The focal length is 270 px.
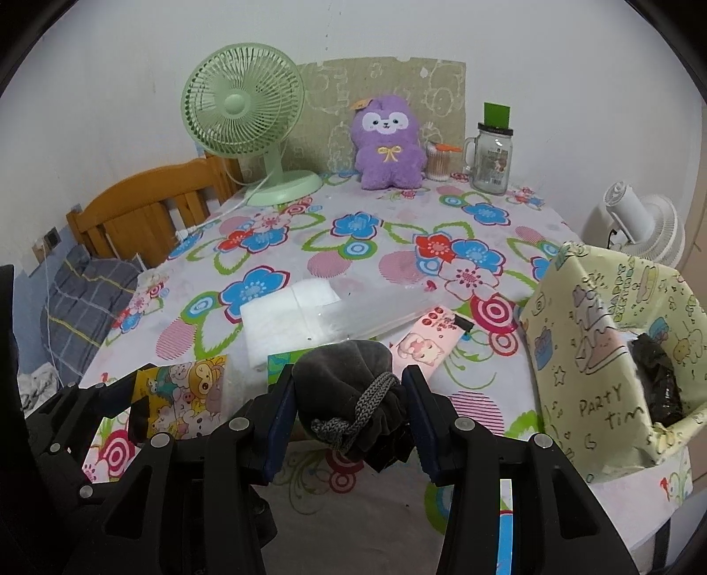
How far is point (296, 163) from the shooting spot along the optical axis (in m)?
0.61

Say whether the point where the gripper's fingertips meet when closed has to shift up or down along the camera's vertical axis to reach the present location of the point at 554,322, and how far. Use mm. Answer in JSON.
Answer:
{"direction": "up", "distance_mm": 23}

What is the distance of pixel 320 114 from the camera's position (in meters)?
0.52

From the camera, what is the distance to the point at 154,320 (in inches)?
11.00

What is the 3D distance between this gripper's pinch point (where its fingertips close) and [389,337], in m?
0.11

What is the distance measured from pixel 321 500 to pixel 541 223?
0.50 meters

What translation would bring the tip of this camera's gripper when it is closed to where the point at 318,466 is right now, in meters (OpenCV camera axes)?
(-0.023, 0.073, 0.030)

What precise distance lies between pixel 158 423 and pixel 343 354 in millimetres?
111

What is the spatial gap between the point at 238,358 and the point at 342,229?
23.6cm

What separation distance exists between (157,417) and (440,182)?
598mm

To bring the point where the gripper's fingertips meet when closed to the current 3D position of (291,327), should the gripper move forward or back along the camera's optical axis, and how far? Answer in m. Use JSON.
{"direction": "forward", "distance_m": 0.096}

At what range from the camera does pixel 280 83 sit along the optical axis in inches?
12.37

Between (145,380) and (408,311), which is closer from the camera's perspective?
(145,380)

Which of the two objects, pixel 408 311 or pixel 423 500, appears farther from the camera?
pixel 408 311

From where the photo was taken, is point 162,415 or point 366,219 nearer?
point 162,415

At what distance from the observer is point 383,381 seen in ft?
0.36

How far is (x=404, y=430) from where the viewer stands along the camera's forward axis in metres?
0.10

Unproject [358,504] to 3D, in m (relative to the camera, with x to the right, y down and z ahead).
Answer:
(0.004, 0.126, 0.138)

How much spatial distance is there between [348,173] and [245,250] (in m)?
0.35

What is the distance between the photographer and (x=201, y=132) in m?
0.35

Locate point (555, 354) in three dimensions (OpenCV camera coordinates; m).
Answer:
(0.145, 0.036, 0.151)

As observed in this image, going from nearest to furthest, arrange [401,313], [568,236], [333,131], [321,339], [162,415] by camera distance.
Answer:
[162,415] → [321,339] → [401,313] → [568,236] → [333,131]

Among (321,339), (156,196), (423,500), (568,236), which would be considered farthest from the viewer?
(156,196)

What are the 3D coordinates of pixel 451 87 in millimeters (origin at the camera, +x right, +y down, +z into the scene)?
(224, -480, 435)

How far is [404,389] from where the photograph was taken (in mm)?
110

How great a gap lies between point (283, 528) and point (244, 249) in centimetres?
35.0

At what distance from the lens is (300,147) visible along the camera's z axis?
579mm
